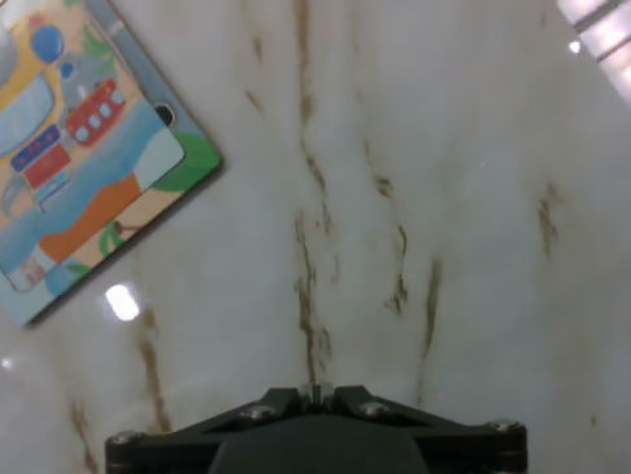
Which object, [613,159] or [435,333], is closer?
[613,159]

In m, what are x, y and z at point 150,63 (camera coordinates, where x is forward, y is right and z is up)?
(0.298, -0.082, 0.086)

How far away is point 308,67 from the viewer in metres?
0.285

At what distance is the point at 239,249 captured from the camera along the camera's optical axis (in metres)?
0.302

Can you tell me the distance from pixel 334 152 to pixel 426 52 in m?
0.063

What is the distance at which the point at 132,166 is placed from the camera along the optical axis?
30.3cm

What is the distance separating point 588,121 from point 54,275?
10.82 inches

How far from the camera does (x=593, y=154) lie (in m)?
0.264

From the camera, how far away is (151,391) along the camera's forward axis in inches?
12.55

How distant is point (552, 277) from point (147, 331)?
0.205 m

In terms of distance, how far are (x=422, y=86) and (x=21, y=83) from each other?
0.205 metres

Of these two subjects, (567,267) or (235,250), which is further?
(235,250)

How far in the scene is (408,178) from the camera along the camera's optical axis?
281 millimetres

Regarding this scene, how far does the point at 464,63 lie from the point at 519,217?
75 mm

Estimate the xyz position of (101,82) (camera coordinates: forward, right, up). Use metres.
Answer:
(0.302, -0.107, 0.078)

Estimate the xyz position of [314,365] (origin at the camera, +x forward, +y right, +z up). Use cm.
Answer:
(30.1, 0.0, -6.5)

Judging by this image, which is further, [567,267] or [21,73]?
[21,73]

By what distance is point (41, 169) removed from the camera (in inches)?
12.32

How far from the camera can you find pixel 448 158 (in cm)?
27.6

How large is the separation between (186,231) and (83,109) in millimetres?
80

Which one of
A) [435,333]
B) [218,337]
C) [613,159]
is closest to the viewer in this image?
[613,159]

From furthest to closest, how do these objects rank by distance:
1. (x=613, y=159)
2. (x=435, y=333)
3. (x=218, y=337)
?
(x=218, y=337) → (x=435, y=333) → (x=613, y=159)

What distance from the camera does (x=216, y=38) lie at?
29.2 cm
